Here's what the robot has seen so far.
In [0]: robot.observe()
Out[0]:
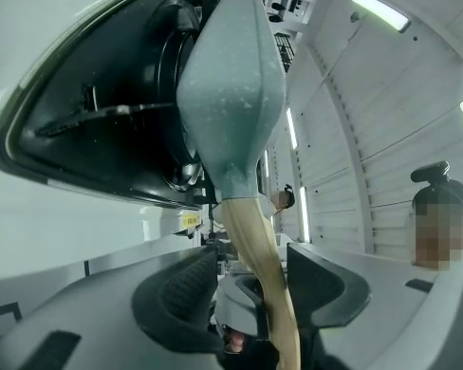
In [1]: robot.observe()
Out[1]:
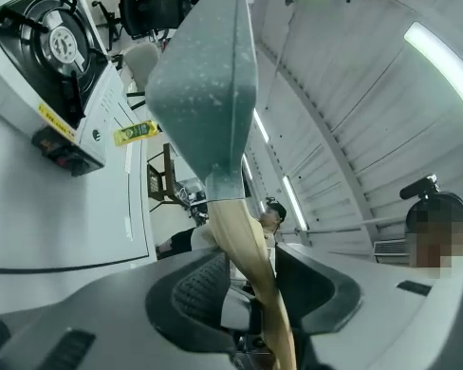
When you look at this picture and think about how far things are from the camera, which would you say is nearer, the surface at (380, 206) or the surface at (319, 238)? The surface at (380, 206)
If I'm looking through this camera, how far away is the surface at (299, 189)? Around 3.24 metres
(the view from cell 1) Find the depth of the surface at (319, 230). Around 2.67 metres
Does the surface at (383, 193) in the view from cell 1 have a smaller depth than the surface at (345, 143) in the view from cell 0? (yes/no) Yes
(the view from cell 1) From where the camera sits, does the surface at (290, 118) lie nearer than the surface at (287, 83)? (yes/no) No
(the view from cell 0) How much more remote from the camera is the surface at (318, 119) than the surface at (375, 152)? Around 1.30 metres
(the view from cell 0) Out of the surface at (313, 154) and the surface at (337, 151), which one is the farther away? The surface at (313, 154)
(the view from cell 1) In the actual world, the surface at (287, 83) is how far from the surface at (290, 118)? Around 0.77 metres
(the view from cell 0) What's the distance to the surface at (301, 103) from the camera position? Around 3.22 metres
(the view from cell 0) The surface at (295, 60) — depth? Around 3.13 metres
